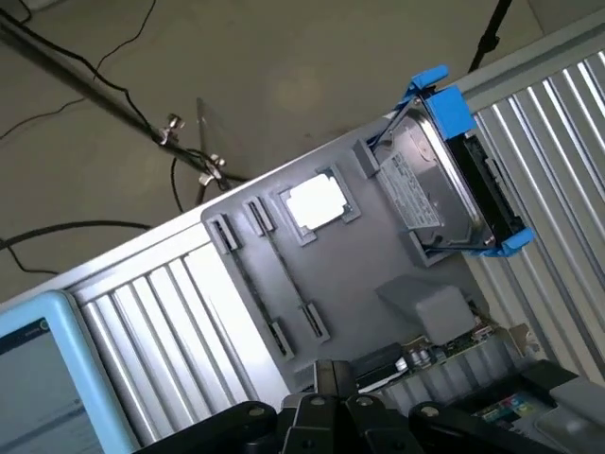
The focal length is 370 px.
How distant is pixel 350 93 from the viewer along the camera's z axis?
4.022ft

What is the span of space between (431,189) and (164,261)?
25.5 cm

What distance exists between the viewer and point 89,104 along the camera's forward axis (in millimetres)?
1222

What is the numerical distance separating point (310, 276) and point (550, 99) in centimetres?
30.1

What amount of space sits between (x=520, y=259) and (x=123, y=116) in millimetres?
454

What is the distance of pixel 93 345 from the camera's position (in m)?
0.340

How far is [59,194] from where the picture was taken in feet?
3.958

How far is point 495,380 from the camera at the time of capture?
13.93 inches

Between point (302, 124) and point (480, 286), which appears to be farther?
point (302, 124)

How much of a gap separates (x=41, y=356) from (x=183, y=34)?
1.200 meters

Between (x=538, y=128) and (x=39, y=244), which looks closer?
(x=538, y=128)

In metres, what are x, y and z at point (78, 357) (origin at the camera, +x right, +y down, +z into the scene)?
(-0.197, 0.112, 0.325)

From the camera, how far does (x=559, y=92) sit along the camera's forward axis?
0.372 m

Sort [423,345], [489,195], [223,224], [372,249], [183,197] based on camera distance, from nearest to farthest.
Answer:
[489,195]
[423,345]
[223,224]
[372,249]
[183,197]

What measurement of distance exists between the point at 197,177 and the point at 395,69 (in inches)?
29.35

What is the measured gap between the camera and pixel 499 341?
0.362 m

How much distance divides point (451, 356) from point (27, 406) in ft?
1.186

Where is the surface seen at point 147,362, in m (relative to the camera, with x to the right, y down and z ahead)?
(-0.149, 0.127, 0.359)

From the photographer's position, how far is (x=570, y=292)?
1.190ft

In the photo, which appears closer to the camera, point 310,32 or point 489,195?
point 489,195

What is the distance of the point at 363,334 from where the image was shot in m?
0.353

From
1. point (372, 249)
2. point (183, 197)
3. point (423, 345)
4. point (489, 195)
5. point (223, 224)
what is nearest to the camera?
point (489, 195)

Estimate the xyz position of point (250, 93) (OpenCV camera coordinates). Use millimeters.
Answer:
(-171, -456, 1224)
